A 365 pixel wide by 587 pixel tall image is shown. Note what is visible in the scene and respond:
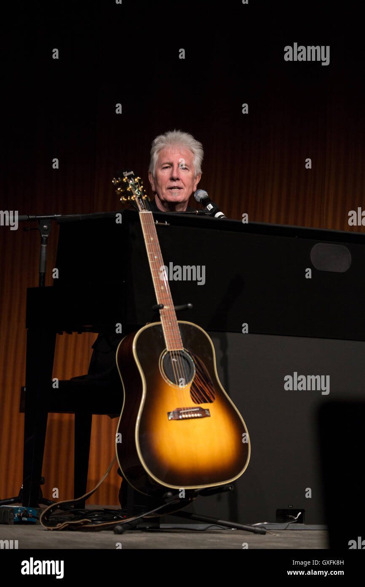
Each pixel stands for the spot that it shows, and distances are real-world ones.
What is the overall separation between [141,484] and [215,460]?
0.23 metres

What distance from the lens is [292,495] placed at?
8.29 ft

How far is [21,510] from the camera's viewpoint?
8.07 ft

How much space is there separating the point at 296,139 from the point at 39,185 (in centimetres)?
174

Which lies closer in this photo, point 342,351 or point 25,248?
point 342,351

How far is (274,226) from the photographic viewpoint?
8.54 ft

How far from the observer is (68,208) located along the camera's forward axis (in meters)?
4.79

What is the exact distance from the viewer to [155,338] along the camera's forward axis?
7.38 ft

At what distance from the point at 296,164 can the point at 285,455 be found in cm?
254

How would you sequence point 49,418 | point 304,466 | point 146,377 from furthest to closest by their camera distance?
point 49,418 > point 304,466 > point 146,377

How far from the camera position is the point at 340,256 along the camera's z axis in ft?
8.92

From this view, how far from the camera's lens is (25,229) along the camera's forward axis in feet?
10.2

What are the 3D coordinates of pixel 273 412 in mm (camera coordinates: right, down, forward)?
(327, 428, 2570)

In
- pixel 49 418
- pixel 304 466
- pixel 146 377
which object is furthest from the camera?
pixel 49 418

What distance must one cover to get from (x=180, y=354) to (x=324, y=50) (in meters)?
3.03

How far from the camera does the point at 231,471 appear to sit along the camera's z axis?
2197mm

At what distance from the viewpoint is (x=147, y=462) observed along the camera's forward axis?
208 cm

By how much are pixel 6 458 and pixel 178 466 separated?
280 centimetres

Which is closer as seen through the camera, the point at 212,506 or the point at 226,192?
the point at 212,506

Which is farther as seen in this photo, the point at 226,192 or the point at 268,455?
the point at 226,192

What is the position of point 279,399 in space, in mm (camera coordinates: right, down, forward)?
(351, 383, 2584)

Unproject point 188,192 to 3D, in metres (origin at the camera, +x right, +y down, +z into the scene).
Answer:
(0.03, -0.47, 3.33)

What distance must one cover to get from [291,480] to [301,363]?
42 centimetres
